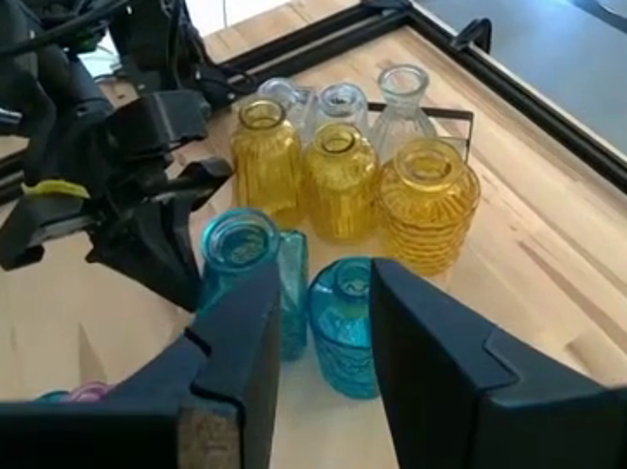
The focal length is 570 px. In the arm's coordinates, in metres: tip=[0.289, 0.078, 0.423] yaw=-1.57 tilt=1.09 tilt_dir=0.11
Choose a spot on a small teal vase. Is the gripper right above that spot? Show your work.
Small teal vase: pixel (342, 282)
Going straight down, the gripper lands: below the image
Offset right in the image: about -0.010 m
Offset up in the image: about 0.125 m
Image right, in the arm's axes = (cos(yaw), sin(yaw)) = (cos(-1.57), sin(-1.57)) = (0.001, -1.000)
Image up, in the arm's axes = (-sin(yaw), cos(yaw)) = (1.000, 0.001)
Move = offset right * image right + offset up * image up = -0.010 * (0.001, -1.000) + 0.125 * (1.000, 0.001) = (0.125, 0.010) m
Target = tip + move = (0.289, 0.078) + (0.125, 0.010) = (0.414, 0.088) m
Length of the move = sqrt(0.125^2 + 0.010^2) = 0.125 m
Lined up (within 0.02 m)? 0.125 >= 0.02, so no
